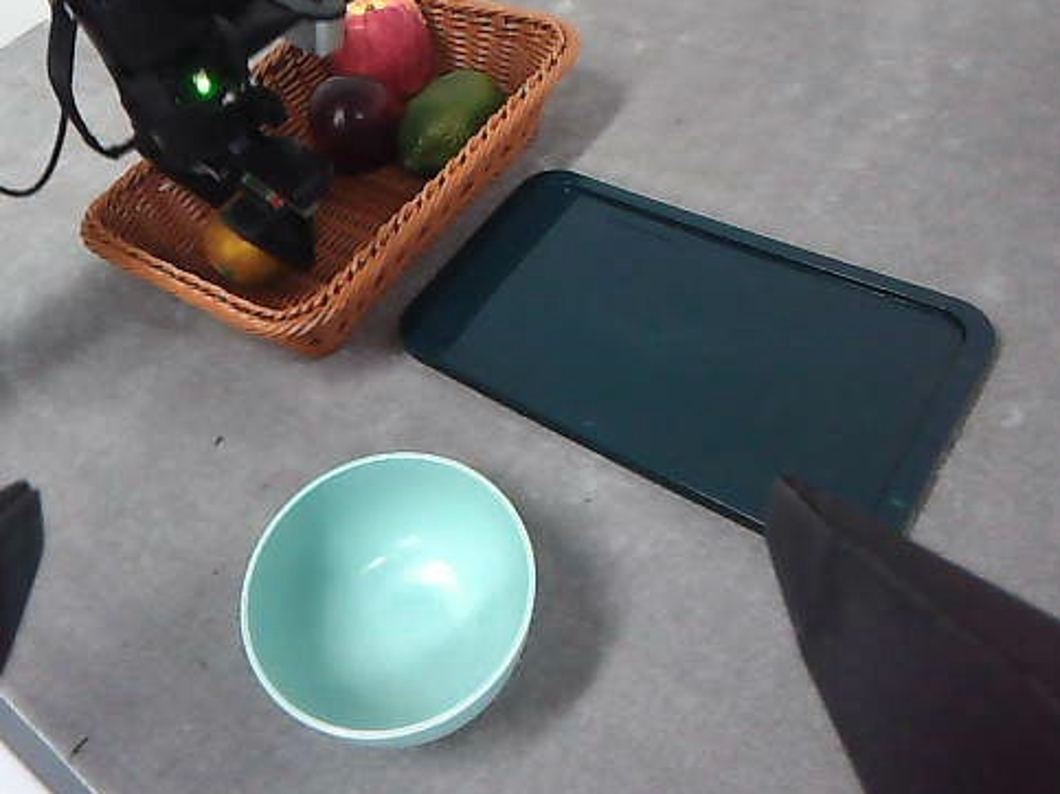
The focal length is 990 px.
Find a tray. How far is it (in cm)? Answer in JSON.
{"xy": [694, 343], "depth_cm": 50.7}
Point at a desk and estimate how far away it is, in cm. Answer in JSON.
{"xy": [738, 14], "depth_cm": 69.7}
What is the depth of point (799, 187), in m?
0.572
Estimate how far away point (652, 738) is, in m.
0.390
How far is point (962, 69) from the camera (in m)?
0.615
